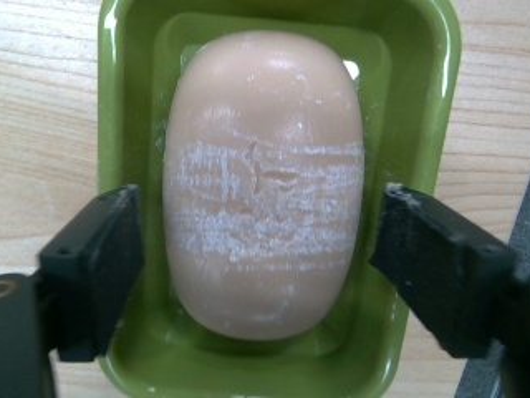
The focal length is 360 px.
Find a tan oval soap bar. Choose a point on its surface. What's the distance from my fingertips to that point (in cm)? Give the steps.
Where the fingertips would meet: at (268, 219), depth ~ 11.2 cm
Tan oval soap bar: at (265, 168), depth ~ 7.8 cm
Ahead = object depth - fingertip depth = 7.8 - 11.2 = -3.4 cm
Right of the fingertips ~ -0.3 cm
Down from the fingertips ~ -1.3 cm
Straight-line distance = sqrt(ahead**2 + right**2 + down**2) = sqrt((-3.4)**2 + (-0.3)**2 + (-1.3)**2) = 3.7 cm
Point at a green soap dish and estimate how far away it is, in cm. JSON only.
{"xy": [393, 37], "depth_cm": 11.1}
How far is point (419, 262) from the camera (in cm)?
7.7
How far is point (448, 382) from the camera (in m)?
0.150
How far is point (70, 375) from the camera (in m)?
0.150
